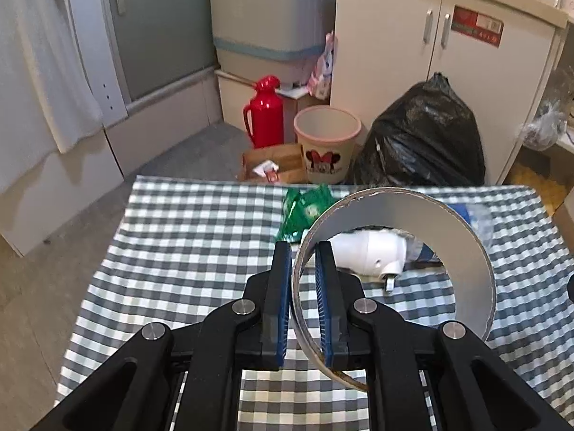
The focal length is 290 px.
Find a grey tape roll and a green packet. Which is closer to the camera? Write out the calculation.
Grey tape roll: pixel (410, 211), depth: about 12.3 cm
Green packet: pixel (302, 207), depth: about 29.3 cm
Comparison: 12.3 < 29.3
Answer: grey tape roll
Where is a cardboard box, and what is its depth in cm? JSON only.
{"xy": [289, 156], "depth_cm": 83.3}
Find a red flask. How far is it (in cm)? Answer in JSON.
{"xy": [265, 107], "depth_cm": 97.6}
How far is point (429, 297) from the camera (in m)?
0.24
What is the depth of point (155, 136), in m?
1.18
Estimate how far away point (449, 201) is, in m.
0.33
